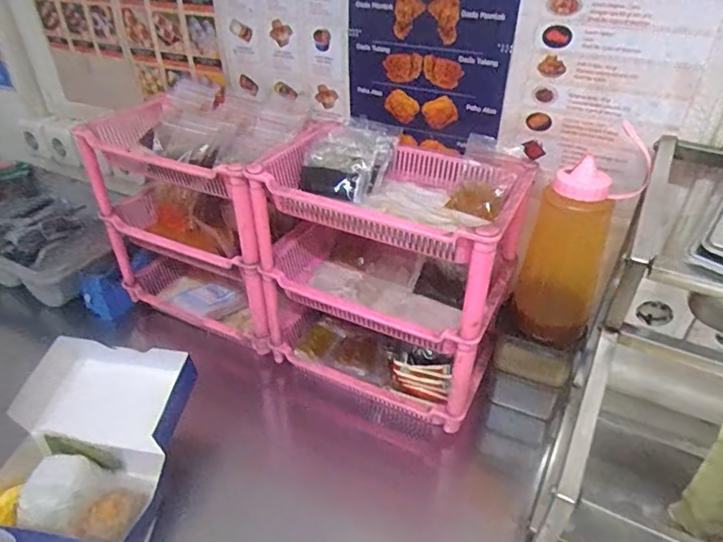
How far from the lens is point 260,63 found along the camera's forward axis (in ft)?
2.43

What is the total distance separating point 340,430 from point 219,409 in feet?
0.74

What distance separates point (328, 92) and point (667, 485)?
696 mm

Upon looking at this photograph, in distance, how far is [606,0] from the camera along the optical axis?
0.49m

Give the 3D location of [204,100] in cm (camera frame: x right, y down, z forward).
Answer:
(-25.3, -27.4, 80.7)

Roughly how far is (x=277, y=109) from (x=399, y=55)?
0.22 m

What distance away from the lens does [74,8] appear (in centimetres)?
88.6

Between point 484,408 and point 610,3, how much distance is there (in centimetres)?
52.7

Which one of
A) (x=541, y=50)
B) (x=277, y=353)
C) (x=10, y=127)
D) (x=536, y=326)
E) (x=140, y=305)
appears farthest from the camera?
(x=10, y=127)

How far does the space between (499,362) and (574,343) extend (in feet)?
0.33

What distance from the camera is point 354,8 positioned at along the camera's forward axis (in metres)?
0.62

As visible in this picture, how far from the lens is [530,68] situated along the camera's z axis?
56.2cm

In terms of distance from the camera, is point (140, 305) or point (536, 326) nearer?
point (536, 326)

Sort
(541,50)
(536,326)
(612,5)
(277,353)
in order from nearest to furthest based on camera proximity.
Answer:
(612,5), (541,50), (536,326), (277,353)

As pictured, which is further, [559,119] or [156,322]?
[156,322]

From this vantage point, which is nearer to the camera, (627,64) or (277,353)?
(627,64)

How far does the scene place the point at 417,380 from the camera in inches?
27.85

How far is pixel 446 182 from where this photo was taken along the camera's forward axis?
2.203 ft

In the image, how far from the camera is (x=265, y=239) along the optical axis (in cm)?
66.1

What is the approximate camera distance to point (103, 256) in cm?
87.3

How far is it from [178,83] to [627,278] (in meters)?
0.74

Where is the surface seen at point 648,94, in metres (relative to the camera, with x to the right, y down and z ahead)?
(0.299, -0.183, 0.523)

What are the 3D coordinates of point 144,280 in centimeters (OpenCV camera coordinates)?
(-39.6, 1.8, 91.8)
